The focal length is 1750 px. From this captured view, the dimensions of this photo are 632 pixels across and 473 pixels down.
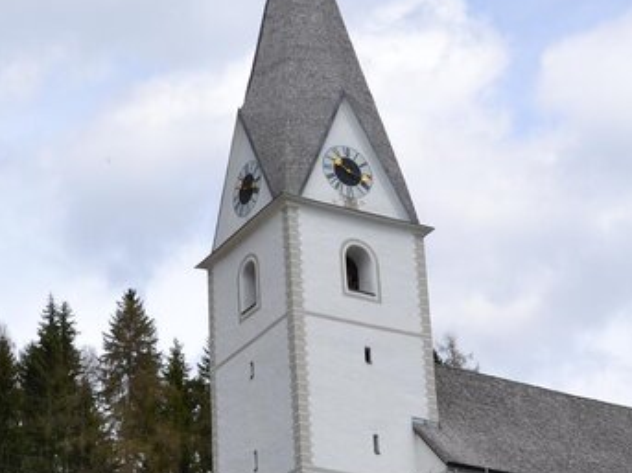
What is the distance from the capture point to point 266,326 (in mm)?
43357

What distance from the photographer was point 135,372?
66.4 metres

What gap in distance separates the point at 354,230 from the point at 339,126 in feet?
10.2

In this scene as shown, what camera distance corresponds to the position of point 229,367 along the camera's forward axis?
44.9 meters

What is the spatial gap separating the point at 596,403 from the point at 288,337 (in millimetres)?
11713

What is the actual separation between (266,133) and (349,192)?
2912 mm

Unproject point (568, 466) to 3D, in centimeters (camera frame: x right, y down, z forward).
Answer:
(649, 592, 4449)

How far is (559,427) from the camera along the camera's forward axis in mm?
46702

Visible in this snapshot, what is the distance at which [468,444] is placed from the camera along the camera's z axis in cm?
4276

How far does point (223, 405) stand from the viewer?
44.4 meters

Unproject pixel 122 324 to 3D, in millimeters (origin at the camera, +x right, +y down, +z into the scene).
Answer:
(-7579, 3478, 68820)

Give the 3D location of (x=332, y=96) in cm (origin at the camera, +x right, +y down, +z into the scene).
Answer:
(45, -371, 4643)

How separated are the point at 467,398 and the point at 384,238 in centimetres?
479

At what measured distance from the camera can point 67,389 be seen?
63.2 meters

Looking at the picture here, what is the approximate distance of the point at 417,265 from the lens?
4502 cm

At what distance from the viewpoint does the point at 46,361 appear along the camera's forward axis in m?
64.0

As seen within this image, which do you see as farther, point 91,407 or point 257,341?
point 91,407

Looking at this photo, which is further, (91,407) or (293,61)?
(91,407)

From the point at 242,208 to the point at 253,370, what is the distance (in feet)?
15.5

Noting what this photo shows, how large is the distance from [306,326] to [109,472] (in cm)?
1995

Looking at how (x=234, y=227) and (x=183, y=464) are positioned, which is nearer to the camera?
(x=234, y=227)
